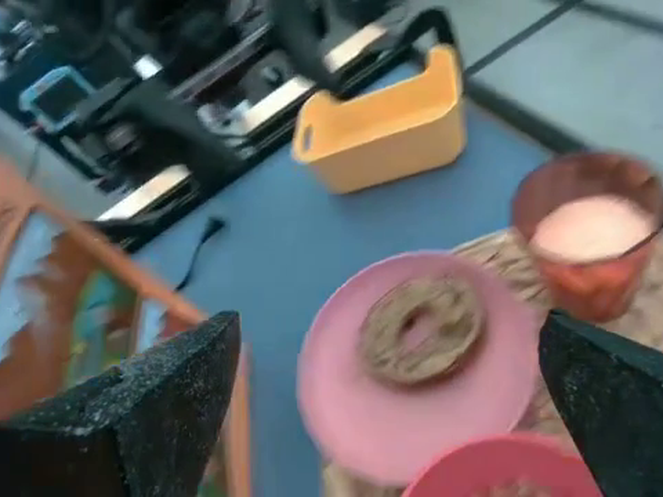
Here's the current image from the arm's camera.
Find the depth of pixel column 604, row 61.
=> 1.651 m
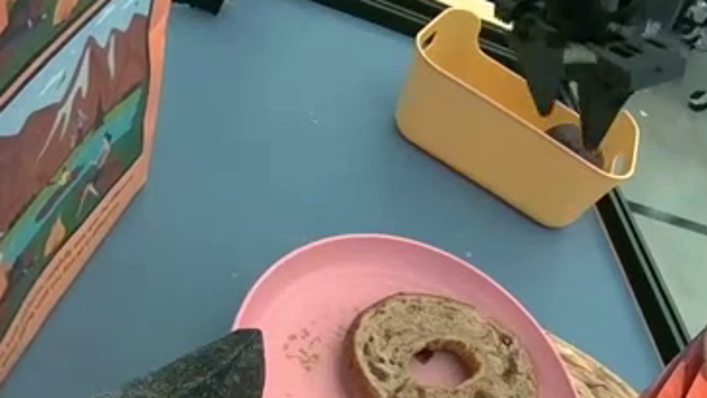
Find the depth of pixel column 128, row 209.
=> 0.371 m
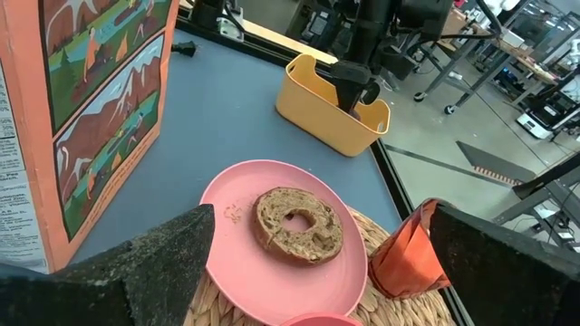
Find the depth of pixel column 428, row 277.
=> 0.297 m
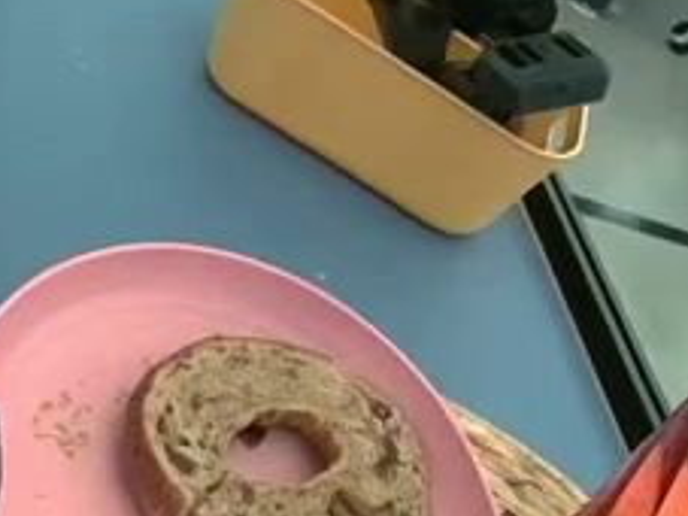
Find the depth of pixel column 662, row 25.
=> 3.746 m
